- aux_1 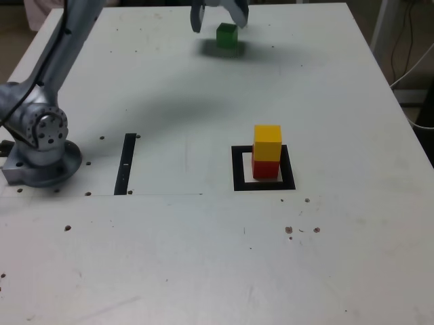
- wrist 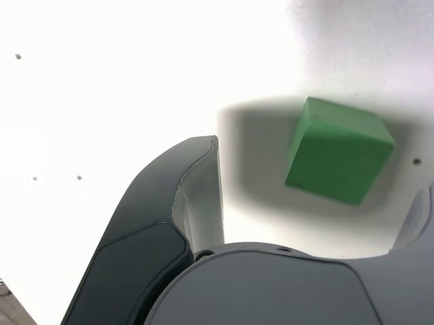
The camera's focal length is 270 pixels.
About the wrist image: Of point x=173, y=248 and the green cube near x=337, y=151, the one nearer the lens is point x=173, y=248.
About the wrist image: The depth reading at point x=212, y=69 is 16.5 centimeters.
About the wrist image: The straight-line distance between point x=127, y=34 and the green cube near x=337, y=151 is 14.6 centimeters.
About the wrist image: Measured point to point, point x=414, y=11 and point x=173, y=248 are 15.3 centimeters apart.
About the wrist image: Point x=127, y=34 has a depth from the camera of 16.9 centimeters.
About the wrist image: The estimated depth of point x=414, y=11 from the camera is 12.5 centimeters.
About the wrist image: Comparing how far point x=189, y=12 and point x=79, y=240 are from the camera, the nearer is point x=189, y=12.
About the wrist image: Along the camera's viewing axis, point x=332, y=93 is 15.2 centimeters out.
